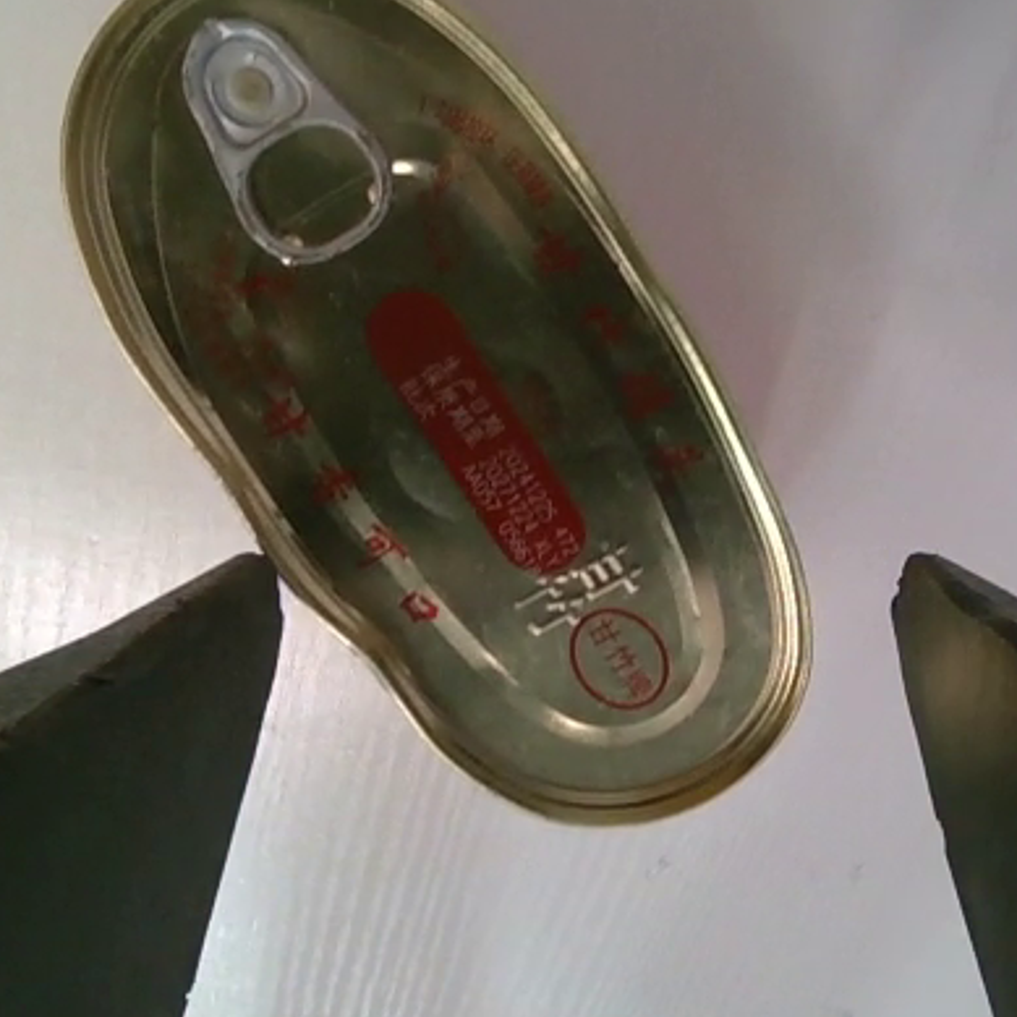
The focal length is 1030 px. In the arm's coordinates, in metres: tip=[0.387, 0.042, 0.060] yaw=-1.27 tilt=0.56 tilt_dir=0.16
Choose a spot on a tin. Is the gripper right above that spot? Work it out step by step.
Tin: pixel (372, 278)
Going straight down, the gripper lands at: (579, 538)
Gap right in the image: about -0.029 m
Gap up in the image: about 0.041 m
Image right, in the arm's axes = (cos(yaw), sin(yaw)) = (cos(-1.27), sin(-1.27)) = (0.296, -0.955)
Image up, in the arm's axes = (-sin(yaw), cos(yaw)) = (0.955, 0.296)
Move = gap right * image right + gap up * image up = -0.029 * (0.296, -0.955) + 0.041 * (0.955, 0.296) = (0.031, 0.040) m
Target = tip + move = (0.387, 0.042) + (0.031, 0.040) = (0.418, 0.082) m
Distance to move = sqrt(0.031^2 + 0.040^2) = 0.051 m
Lined up (within 0.02 m)? 0.051 >= 0.02, so no
